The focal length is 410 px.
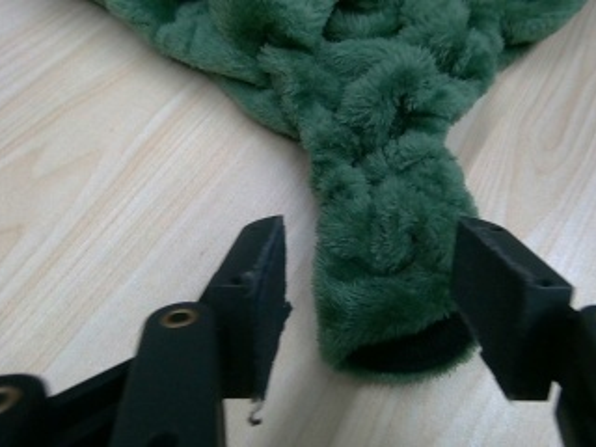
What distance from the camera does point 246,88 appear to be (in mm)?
184

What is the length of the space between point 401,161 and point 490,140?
7.2cm

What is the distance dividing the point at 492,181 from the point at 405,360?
9.5 centimetres

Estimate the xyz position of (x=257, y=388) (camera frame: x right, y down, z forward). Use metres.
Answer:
(-0.007, 0.030, 0.076)

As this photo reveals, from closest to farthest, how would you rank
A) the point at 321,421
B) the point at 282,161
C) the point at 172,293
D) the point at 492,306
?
the point at 492,306
the point at 321,421
the point at 172,293
the point at 282,161

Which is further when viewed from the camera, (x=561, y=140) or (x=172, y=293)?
(x=561, y=140)

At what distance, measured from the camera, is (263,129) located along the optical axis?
0.183m

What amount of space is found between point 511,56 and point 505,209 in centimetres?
9.0

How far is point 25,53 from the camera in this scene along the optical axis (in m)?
0.206

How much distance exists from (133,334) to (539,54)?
230mm

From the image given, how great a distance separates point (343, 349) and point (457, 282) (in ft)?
0.126

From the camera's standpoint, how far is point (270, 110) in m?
0.177

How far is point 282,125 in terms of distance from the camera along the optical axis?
0.175m

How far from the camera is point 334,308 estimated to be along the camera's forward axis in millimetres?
110

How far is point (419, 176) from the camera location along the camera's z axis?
128 mm

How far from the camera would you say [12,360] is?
0.144m

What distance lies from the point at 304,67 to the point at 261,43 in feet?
0.088

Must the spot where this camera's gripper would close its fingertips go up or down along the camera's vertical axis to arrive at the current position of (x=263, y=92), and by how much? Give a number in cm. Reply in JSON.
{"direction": "up", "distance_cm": 6.5}

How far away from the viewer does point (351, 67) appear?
15.6 cm

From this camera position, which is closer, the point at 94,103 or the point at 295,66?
the point at 295,66

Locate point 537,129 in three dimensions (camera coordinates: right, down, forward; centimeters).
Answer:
(11.2, -4.4, 17.9)

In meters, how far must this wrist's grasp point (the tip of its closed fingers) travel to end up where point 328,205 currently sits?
0.024

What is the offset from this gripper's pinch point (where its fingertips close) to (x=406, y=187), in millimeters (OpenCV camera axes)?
(14, -19, 13)

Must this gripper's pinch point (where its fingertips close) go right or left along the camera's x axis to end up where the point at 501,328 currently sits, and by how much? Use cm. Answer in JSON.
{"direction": "right", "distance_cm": 1.9}

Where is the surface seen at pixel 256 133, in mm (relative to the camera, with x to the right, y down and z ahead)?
(-18, -40, 182)

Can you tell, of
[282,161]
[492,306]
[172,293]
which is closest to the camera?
[492,306]

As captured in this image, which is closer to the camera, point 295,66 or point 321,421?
point 321,421
